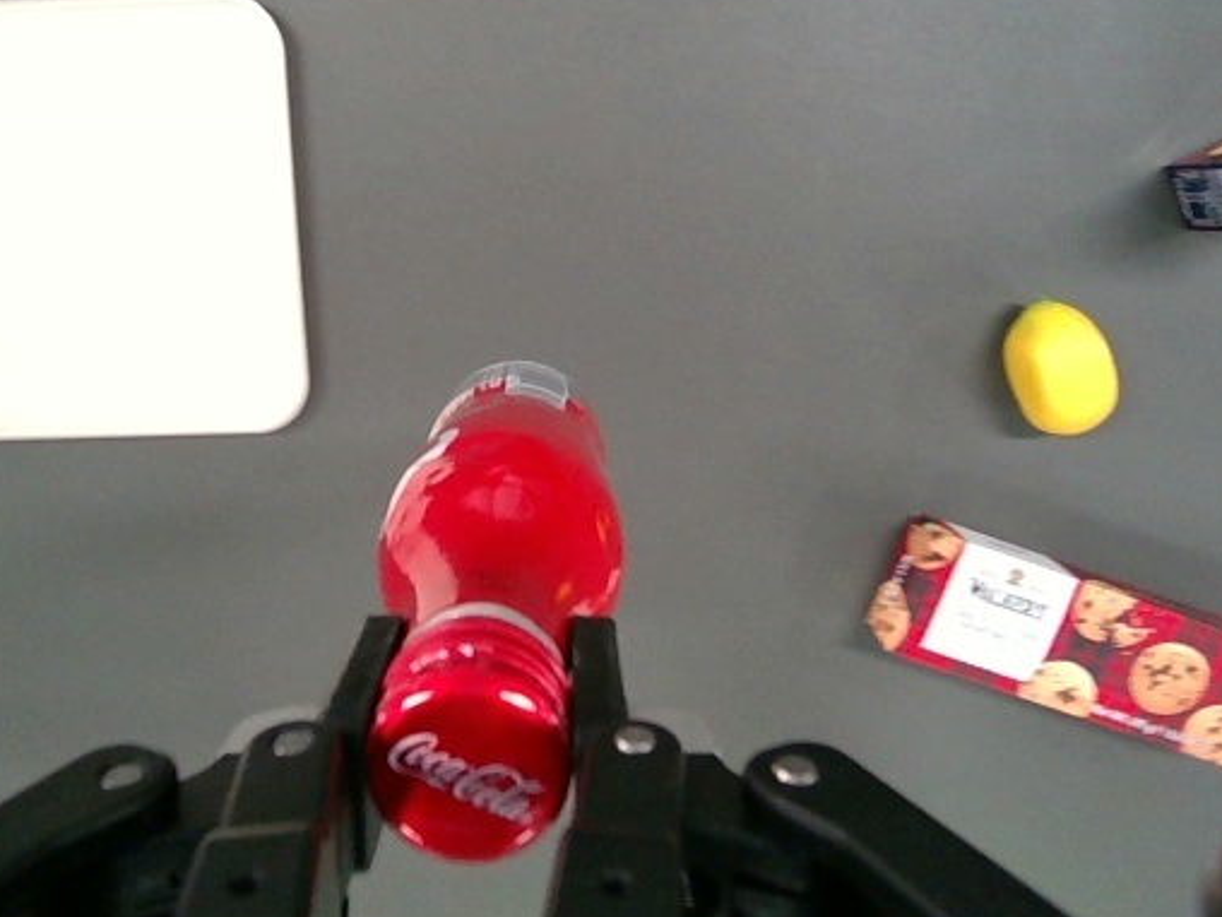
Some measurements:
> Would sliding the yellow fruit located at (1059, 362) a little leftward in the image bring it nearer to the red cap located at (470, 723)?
yes
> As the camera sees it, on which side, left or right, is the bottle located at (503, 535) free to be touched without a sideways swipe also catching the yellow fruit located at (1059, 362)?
left
